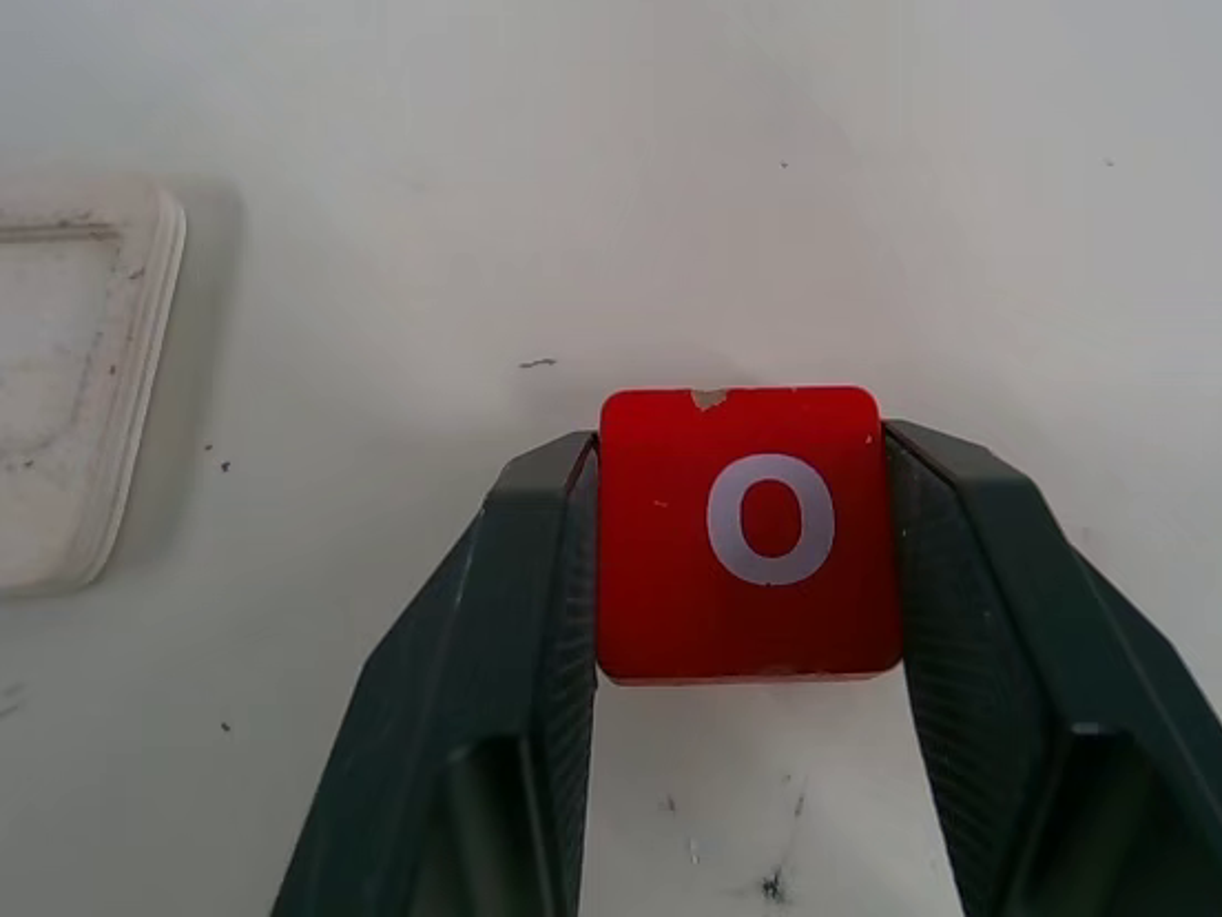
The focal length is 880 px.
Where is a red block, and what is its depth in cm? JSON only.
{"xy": [744, 497], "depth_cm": 9.5}
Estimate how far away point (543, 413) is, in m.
0.118
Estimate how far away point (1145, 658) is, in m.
0.063
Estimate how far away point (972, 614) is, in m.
0.069
